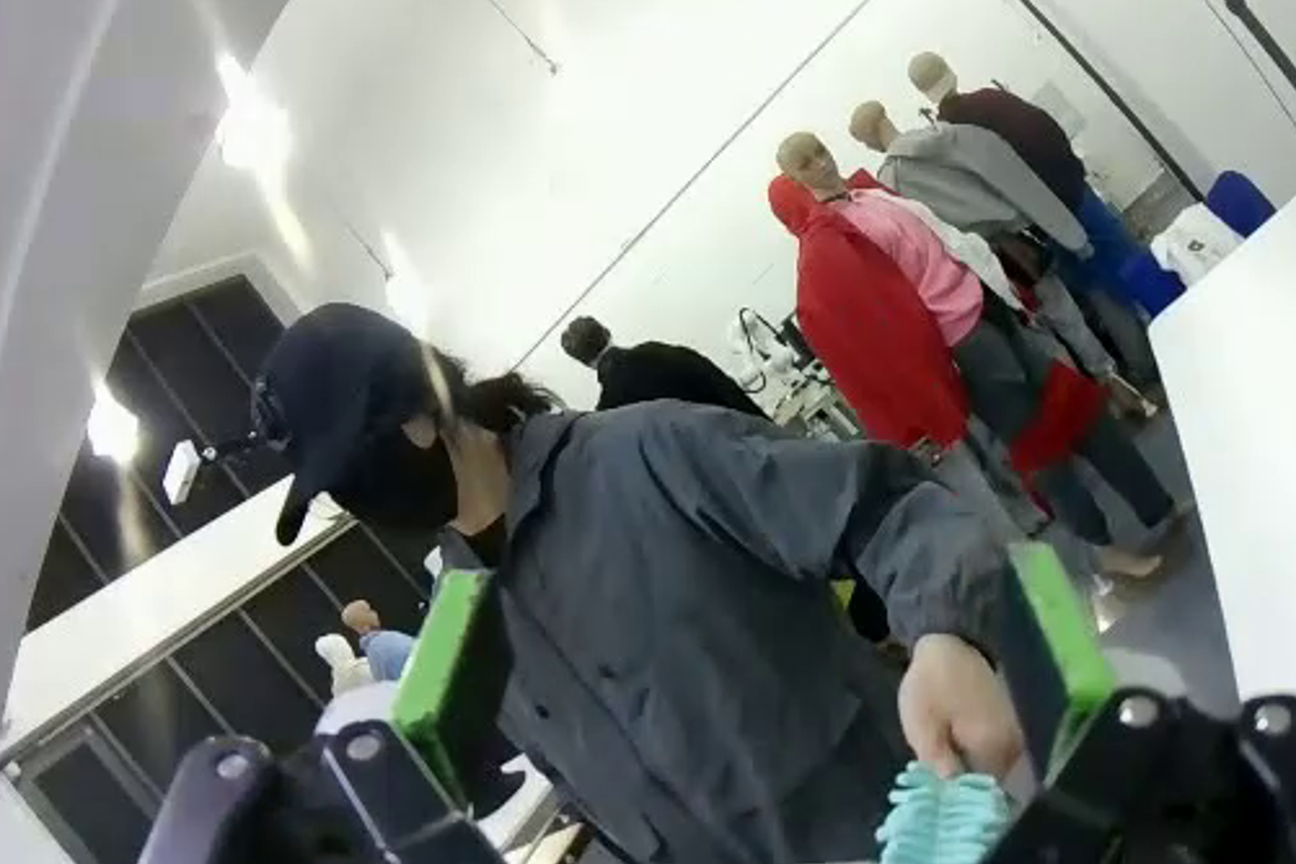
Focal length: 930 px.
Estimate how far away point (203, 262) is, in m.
7.138
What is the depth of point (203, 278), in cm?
702.9
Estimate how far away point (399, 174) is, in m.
6.090
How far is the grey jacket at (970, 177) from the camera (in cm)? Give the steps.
Actual size ≈ 83.0 cm
Opposite edges: (899, 135), (1086, 247)
Size in pixels = √((1086 − 899)² + (247 − 135)²) = 218 px
Distance = focal length × actual size / size in pixels = 930 × 83.0 / 218 = 354.1 cm
